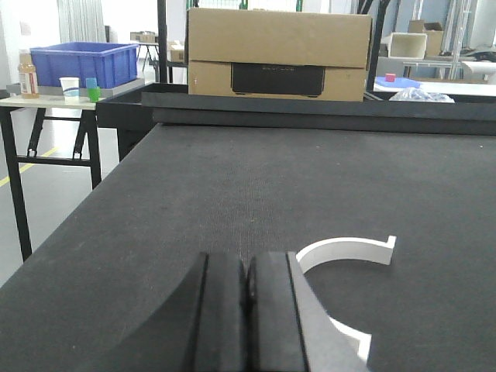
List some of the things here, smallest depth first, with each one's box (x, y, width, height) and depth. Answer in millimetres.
1. white curved plastic part: [296, 236, 100, 126]; 412 mm
2. cardboard box: [187, 9, 184, 92]; 1001 mm
3. green cup: [88, 87, 13, 15]; 1480 mm
4. white paper cup: [60, 77, 20, 25]; 1502 mm
5. brown bottle: [18, 50, 22, 48]; 1523 mm
6. blue plastic crate: [31, 42, 107, 46]; 1634 mm

